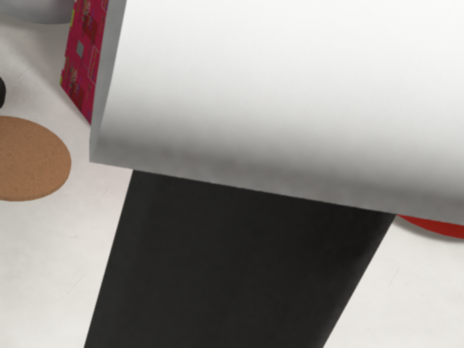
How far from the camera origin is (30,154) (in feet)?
3.652

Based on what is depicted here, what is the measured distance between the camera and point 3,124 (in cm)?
113.4

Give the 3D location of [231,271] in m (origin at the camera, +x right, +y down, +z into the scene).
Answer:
(0.000, 0.029, 0.444)

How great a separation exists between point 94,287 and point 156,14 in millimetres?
693

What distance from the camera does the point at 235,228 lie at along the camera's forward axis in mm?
428

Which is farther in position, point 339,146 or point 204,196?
point 204,196

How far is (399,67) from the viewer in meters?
0.356

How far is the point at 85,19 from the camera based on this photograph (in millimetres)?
1133

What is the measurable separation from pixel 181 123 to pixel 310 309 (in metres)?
0.123

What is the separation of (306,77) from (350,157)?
0.028 m

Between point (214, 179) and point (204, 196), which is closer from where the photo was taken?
point (214, 179)

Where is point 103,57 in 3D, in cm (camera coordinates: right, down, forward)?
(-3.6, -3.3, 42.0)

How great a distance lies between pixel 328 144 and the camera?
369 millimetres

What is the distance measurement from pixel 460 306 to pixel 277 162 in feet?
2.437

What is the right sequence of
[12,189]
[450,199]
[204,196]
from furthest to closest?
[12,189] > [204,196] > [450,199]

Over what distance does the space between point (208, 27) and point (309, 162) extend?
48 mm

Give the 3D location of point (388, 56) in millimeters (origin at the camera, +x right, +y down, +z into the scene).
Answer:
(37, -28, 355)

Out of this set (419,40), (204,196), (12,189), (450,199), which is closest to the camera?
(419,40)

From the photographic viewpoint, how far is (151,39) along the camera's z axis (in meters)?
0.350

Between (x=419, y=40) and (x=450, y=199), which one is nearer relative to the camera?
(x=419, y=40)

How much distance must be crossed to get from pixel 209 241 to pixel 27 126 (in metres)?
0.718

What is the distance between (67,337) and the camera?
38.77 inches

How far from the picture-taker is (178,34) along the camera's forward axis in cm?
35.0
